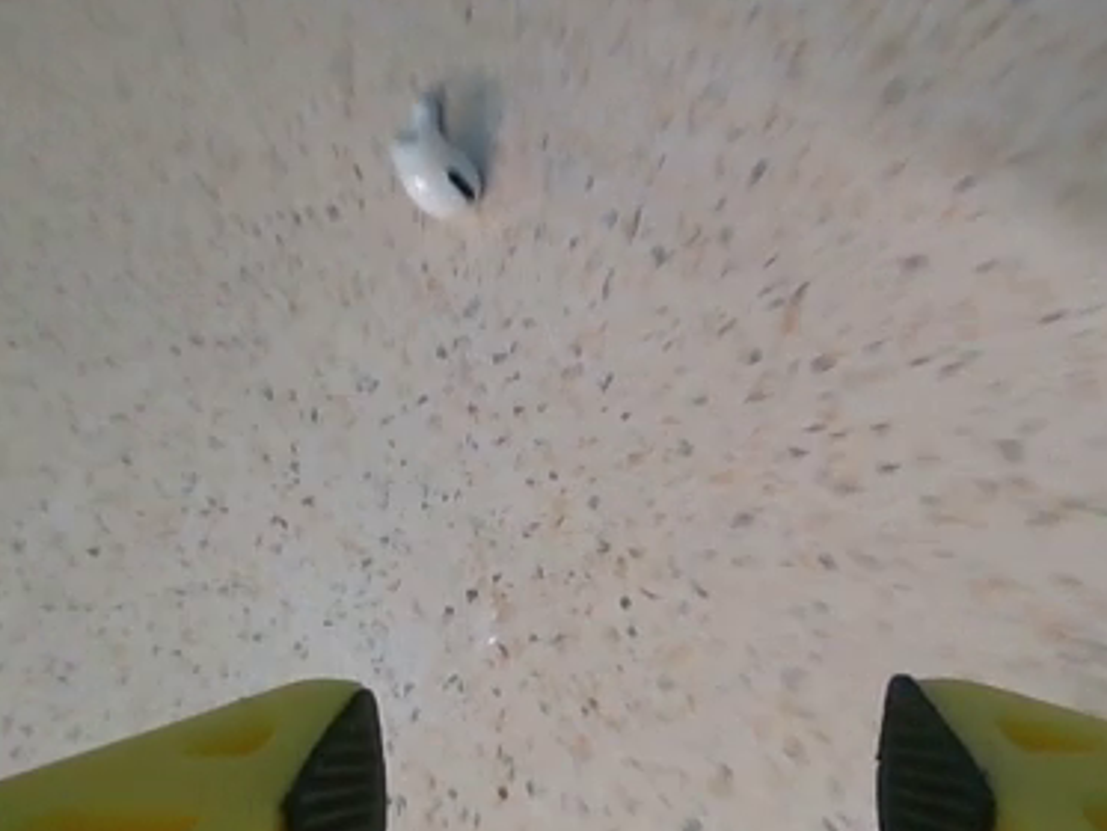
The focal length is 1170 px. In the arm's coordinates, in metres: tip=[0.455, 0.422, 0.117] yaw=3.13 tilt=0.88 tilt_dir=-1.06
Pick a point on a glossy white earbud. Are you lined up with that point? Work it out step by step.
Glossy white earbud: pixel (440, 176)
Spot straight below the gripper: (987, 683)
Gap right in the image: about -0.103 m
Gap up in the image: about 0.104 m
Image right, in the arm's axes = (cos(yaw), sin(yaw)) = (cos(3.13), sin(3.13)) = (-1.000, 0.012)
Image up, in the arm's axes = (-sin(yaw), cos(yaw)) = (-0.012, -1.000)
Move = gap right * image right + gap up * image up = -0.103 * (-1.000, 0.012) + 0.104 * (-0.012, -1.000) = (0.102, -0.105) m
New position = tip + move = (0.455, 0.422) + (0.102, -0.105) = (0.557, 0.317) m
Length of the move = sqrt(0.102^2 + (-0.105)^2) = 0.146 m
Lined up (within 0.02 m)? 0.146 >= 0.02, so no
